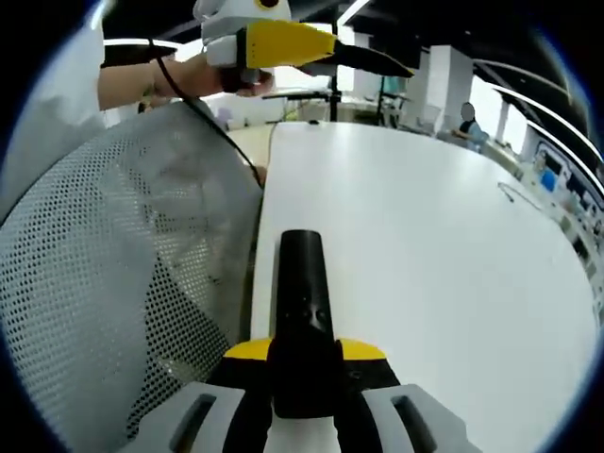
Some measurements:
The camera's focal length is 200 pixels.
I want to know how far the spot at pixel x=317, y=137 is from the camera. Reply in plain English.
Maybe 451 mm.
is the spot at pixel x=391, y=285 more distant from the lens than the spot at pixel x=291, y=134
Write 1 for yes and 0 for no.
0
the spot at pixel x=461, y=172 further than 200 mm from cam
Write 1 for yes and 0 for no.
1
From this vantage point, how far off is the spot at pixel x=331, y=177? Reply in plain English.
The spot at pixel x=331, y=177 sits about 288 mm away.
depth of the spot at pixel x=467, y=276
Reply in plain English.
The spot at pixel x=467, y=276 sits about 157 mm away.
What is the distance between the camera and the spot at pixel x=439, y=275? Reply in plain English.
Looks like 161 mm.
